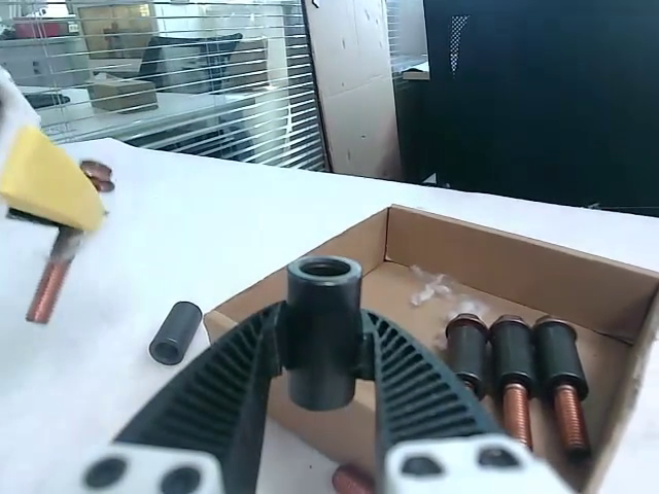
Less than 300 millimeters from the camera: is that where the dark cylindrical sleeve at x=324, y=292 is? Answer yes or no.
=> Yes.
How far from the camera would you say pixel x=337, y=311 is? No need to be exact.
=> About 110 millimeters.
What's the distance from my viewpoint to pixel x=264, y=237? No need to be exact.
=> About 388 millimeters.
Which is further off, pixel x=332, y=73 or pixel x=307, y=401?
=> Pixel x=332, y=73.
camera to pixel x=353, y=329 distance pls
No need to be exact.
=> About 115 millimeters.
